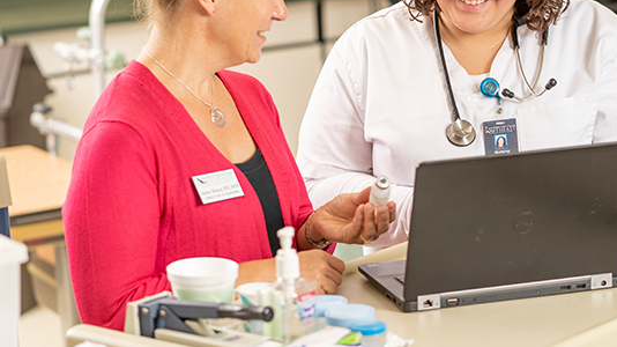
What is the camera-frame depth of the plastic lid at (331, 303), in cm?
239.9
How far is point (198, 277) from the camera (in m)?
2.356
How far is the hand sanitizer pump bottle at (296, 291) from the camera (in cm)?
232.2
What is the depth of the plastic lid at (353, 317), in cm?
237.1
